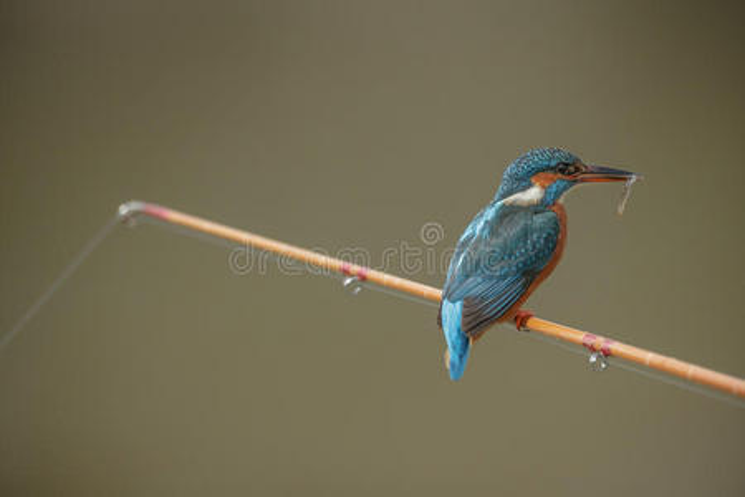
- the kingfisher_width: 5 cm
- distance from camera to the kingfisher: 53 cm
